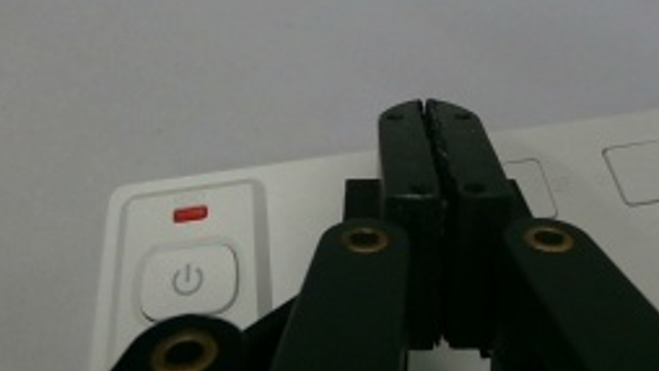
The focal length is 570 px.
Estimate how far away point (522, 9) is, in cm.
17.8
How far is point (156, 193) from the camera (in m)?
0.117
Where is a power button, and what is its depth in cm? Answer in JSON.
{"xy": [190, 273], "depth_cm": 10.5}
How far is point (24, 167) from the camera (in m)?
0.149
